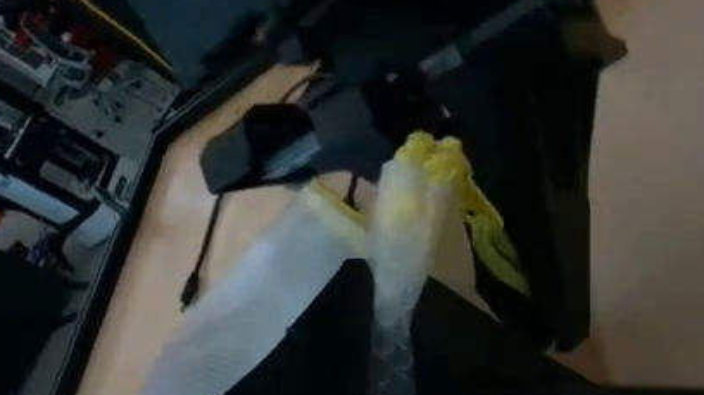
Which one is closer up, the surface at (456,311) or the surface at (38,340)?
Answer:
surface at (456,311)
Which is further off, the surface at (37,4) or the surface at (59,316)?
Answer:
surface at (59,316)
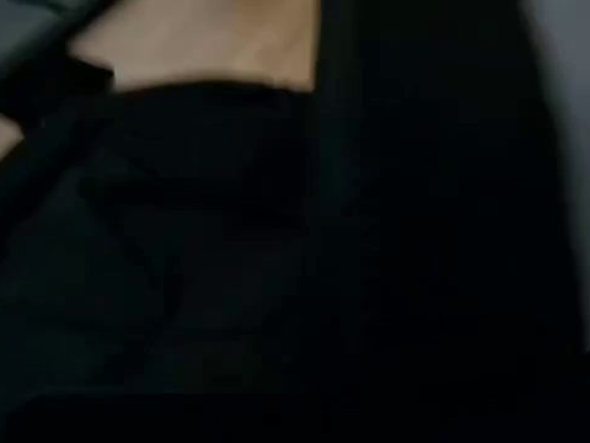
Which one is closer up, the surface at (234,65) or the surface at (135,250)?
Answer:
surface at (135,250)
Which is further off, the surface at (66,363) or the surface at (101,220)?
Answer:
surface at (101,220)
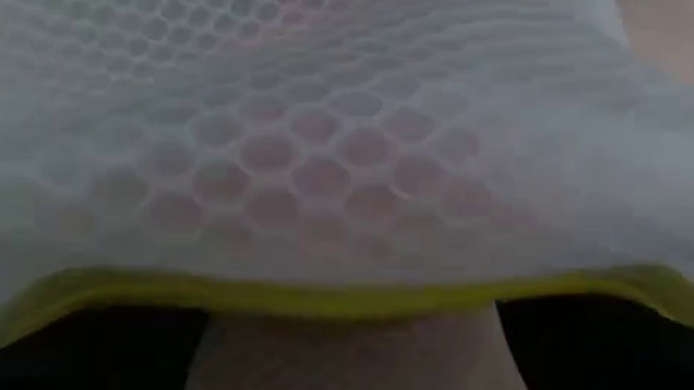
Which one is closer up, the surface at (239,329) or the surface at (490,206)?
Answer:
surface at (490,206)
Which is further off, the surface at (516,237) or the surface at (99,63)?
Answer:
surface at (99,63)
